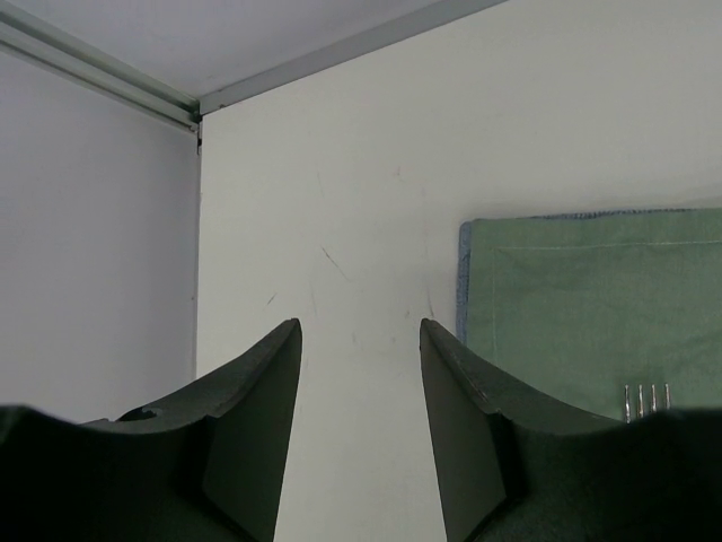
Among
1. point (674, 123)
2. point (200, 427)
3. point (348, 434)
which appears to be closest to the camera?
point (200, 427)

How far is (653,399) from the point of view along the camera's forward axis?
0.25 meters

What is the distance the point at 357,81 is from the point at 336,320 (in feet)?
0.69

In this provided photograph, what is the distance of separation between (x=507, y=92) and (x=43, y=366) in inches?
17.97

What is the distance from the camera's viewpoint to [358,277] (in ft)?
1.21

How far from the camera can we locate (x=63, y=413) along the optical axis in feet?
1.34

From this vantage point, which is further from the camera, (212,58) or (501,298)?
(212,58)

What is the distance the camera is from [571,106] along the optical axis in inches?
11.61

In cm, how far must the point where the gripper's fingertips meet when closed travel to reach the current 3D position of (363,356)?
21.5

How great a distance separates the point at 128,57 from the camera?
17.54 inches

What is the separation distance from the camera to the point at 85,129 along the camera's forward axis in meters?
0.44

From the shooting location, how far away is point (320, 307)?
386 mm

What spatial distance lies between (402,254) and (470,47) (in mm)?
167

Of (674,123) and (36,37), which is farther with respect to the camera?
(36,37)

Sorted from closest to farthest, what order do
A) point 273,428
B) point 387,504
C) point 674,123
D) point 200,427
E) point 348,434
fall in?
point 200,427 < point 273,428 < point 674,123 < point 387,504 < point 348,434

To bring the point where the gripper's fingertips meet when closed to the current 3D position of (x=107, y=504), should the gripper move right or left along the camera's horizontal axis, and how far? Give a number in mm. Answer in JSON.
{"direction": "left", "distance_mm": 25}

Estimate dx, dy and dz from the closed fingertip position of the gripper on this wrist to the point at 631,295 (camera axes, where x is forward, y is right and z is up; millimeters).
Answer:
(112, 161, 7)

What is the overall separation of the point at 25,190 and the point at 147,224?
120mm

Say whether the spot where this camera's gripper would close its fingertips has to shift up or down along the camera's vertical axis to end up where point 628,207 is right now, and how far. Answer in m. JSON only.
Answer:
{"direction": "up", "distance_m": 0.061}

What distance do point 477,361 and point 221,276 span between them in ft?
1.29

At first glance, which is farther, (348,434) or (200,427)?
(348,434)

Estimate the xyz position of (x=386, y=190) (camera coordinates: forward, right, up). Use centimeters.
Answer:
(36.3, 1.9, 7.2)

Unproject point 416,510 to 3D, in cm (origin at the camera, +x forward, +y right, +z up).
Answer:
(32.5, 3.9, -17.2)

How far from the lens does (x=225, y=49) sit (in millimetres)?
433

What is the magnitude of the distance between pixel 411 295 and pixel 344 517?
0.617 feet

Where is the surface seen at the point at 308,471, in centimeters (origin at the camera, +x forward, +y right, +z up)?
(37.8, -4.7, -16.6)

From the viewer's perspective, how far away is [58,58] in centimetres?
41.1
